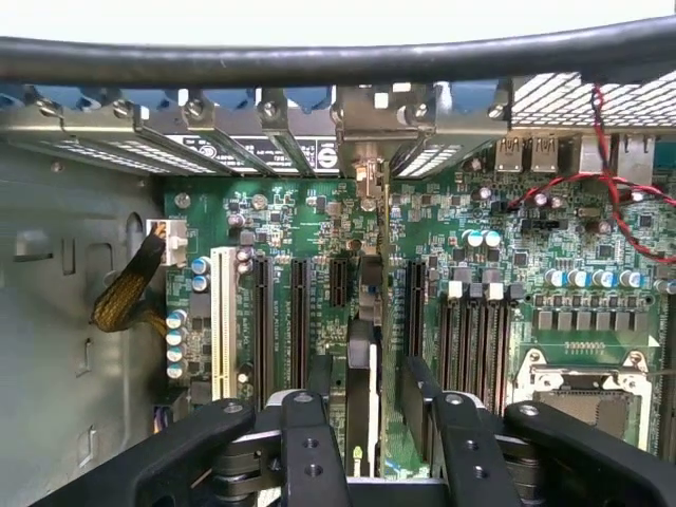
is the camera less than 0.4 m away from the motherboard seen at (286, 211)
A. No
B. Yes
B
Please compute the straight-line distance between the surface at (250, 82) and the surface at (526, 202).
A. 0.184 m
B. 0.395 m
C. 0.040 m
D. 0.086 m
A
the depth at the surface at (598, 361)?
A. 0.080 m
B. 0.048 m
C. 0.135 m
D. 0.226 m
D
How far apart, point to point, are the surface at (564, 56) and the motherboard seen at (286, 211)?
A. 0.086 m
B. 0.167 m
B
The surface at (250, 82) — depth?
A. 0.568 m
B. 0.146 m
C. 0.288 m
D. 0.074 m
D
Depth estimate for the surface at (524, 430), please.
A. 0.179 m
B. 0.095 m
B
